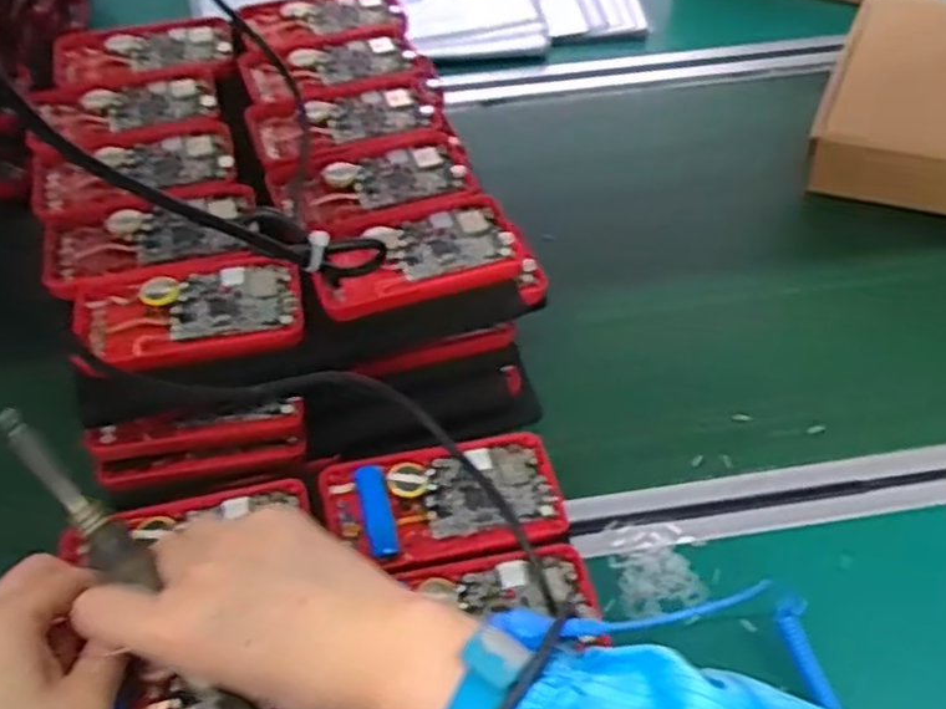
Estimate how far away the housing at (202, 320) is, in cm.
49.6
